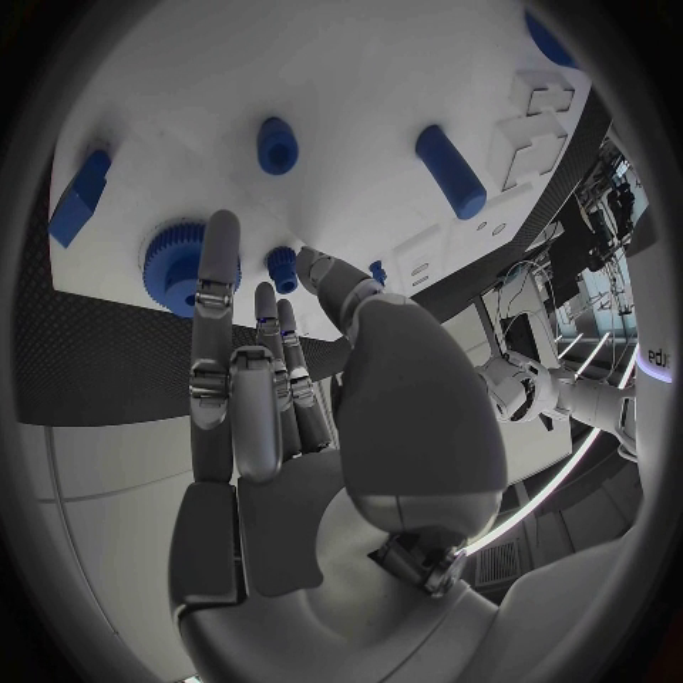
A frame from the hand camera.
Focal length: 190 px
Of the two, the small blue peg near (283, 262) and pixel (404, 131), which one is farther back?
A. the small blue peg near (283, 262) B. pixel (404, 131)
A. the small blue peg near (283, 262)
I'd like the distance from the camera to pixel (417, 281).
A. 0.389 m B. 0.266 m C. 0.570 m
B. 0.266 m
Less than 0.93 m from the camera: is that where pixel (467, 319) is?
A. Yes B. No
B. No
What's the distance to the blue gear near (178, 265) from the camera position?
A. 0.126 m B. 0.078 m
B. 0.078 m
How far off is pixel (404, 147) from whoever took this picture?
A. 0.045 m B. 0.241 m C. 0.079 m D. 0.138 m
C. 0.079 m
